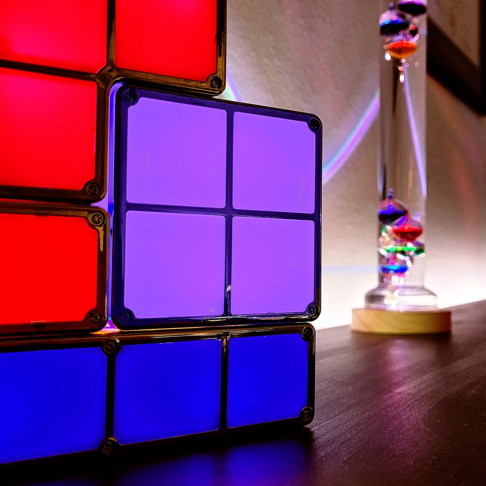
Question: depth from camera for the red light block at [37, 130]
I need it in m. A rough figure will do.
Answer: around 0.24 m

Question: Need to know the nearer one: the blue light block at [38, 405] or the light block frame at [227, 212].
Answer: the blue light block

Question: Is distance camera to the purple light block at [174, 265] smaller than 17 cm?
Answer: no

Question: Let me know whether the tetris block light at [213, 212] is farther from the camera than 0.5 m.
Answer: no

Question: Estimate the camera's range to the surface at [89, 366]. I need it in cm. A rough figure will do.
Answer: around 24 cm

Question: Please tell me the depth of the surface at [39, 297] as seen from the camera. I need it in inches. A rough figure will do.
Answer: around 9 in

